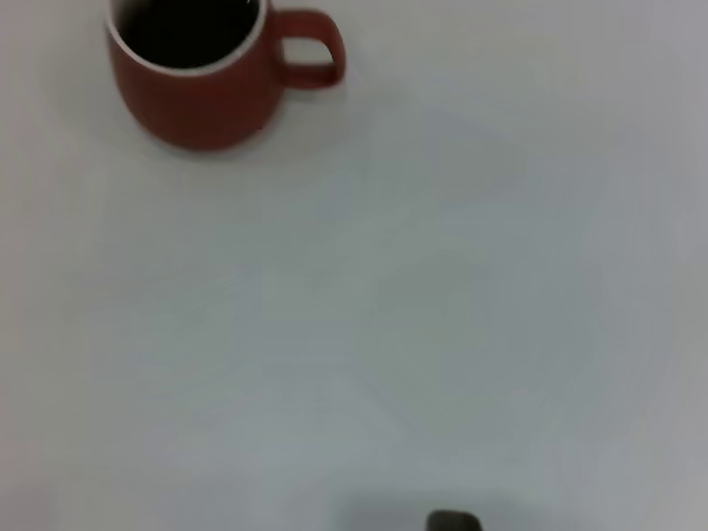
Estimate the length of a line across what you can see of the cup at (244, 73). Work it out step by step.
Physical span ≈ 12.7 cm
Endpoints: (114, 73), (343, 73)
Apparent span = 343 - 114 = 229 px
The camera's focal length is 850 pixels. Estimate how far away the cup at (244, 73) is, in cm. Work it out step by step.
Depth = focal length · physical span / apparent span = 850 · 12.7 / 229 = 47.1 cm
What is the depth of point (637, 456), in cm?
48.4
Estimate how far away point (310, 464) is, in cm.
47.1
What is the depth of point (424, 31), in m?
0.533
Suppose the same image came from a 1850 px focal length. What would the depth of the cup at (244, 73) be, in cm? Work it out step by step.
Depth = focal length · physical span / apparent span = 1850 · 12.7 / 229 = 102.6 cm
